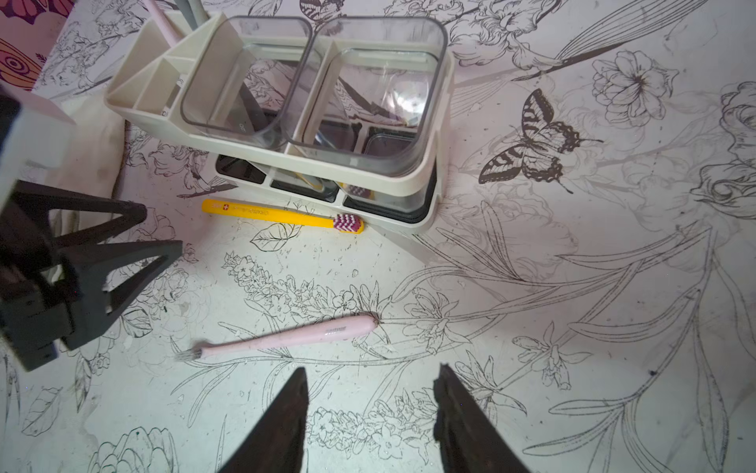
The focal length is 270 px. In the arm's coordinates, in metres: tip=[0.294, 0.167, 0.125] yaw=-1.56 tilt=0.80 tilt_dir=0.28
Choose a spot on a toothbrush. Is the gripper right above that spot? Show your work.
Toothbrush: pixel (347, 327)
Going straight down, the gripper lands at: (413, 350)
Gap right in the image ≈ -0.050 m
Gap up in the image ≈ 0.016 m
Image right, in the arm's axes = (cos(yaw), sin(yaw)) = (cos(-1.56), sin(-1.56)) = (0.011, -1.000)
Image up, in the arm's axes = (-sin(yaw), cos(yaw)) = (1.000, 0.011)
Move = gap right × image right + gap up × image up = -0.050 × (0.011, -1.000) + 0.016 × (1.000, 0.011) = (0.015, 0.050) m
Target = tip + move = (0.294, 0.167) + (0.015, 0.050) = (0.309, 0.217) m
Distance to move = √(0.015² + 0.050²) = 0.052 m
Lined up (within 0.02 m)? 0.052 ≥ 0.02, so no
